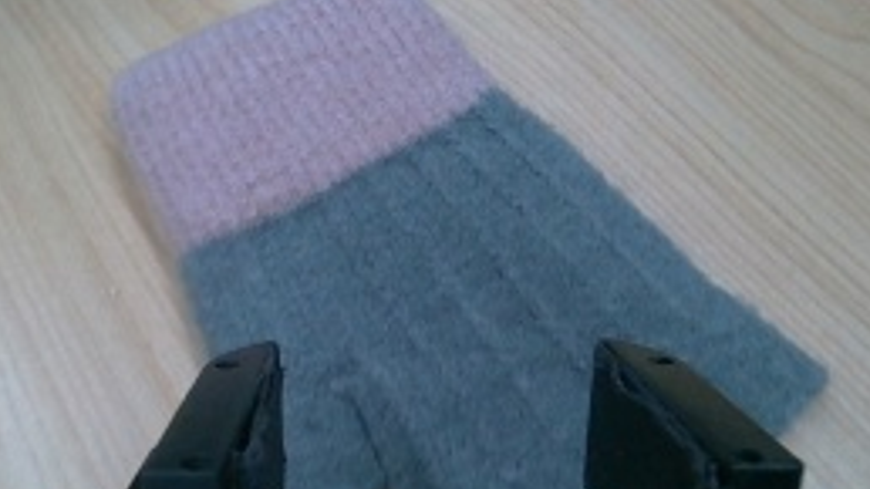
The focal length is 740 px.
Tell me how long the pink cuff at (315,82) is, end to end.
89 millimeters
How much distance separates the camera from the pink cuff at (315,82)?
190 millimeters
